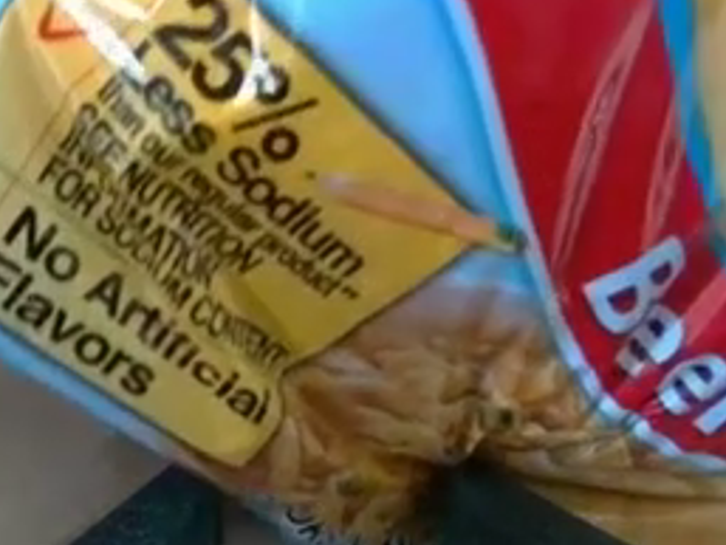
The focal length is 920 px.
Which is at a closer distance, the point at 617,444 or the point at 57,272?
the point at 57,272

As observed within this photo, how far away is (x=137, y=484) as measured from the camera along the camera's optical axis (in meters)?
0.095

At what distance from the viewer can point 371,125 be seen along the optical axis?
7.6 centimetres

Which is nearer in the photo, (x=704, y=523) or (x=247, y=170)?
(x=247, y=170)

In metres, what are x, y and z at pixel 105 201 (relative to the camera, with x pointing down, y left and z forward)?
(-0.006, 0.021, 0.073)

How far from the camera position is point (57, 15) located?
69 millimetres

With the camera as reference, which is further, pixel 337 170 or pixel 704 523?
pixel 704 523

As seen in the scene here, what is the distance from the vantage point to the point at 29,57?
69 mm

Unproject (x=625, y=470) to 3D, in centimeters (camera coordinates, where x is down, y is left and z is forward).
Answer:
(2.0, -2.6, 9.6)

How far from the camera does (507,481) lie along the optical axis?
99mm

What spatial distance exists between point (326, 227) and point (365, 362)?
0.048ft

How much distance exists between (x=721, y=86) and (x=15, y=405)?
7.2 centimetres

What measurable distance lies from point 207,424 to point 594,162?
0.133 ft

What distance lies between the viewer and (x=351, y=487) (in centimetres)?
9.1

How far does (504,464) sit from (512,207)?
30 millimetres

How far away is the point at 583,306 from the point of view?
8.7 centimetres

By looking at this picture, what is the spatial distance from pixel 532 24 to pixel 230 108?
0.025 metres

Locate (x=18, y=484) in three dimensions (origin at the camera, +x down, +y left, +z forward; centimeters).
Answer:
(2.2, 3.6, 9.0)

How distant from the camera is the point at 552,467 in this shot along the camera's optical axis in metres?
0.095

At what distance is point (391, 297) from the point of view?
0.273ft
